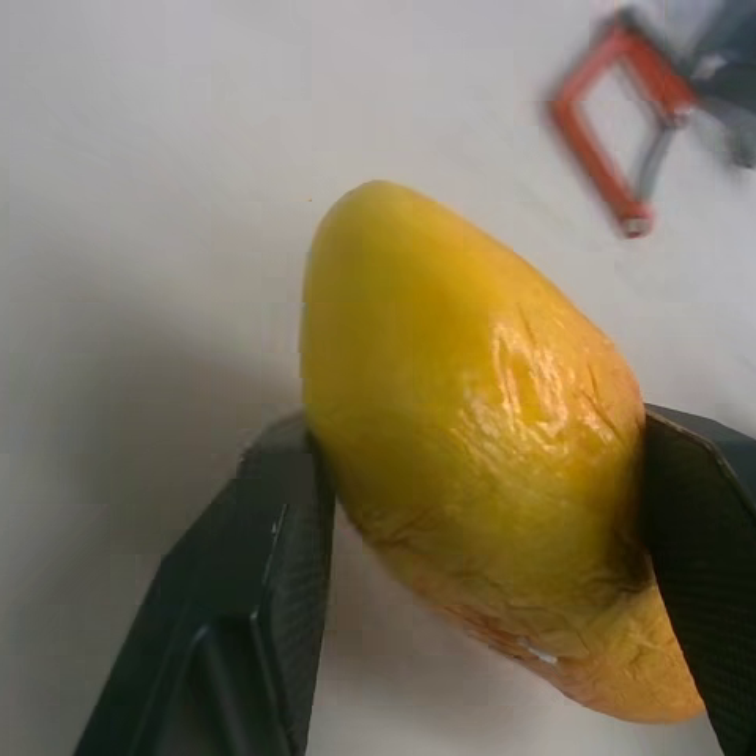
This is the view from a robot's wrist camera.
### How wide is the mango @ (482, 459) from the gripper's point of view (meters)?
0.041 meters

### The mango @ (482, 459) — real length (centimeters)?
6.7 centimeters

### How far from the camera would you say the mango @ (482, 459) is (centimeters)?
6.9 centimeters

